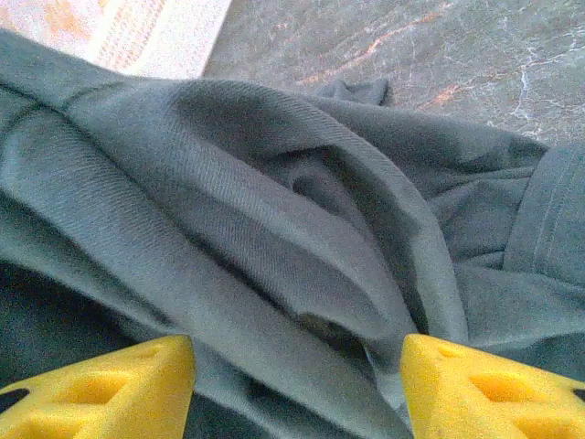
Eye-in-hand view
how far is the fabric at pixel [293, 230] away from the gripper tips
Tell me briefly.
The gap is 3.2 cm.
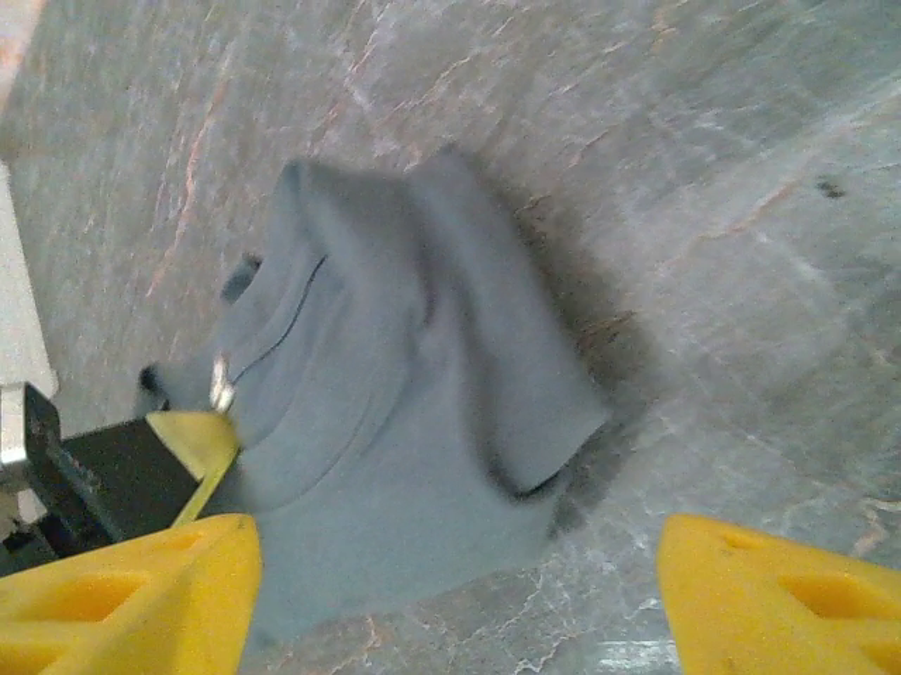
how far is the grey fabric at pixel [417, 401] away from the gripper tips
Tell me briefly.
The gap is 8.9 cm.
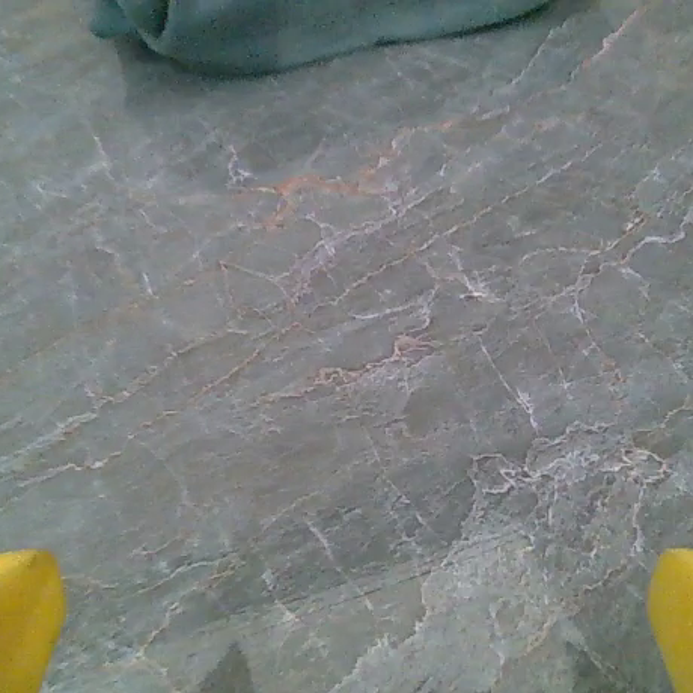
how far is the grey fabric at pixel [217, 36] away from the gripper tips
Tell me briefly.
The gap is 22.4 cm.
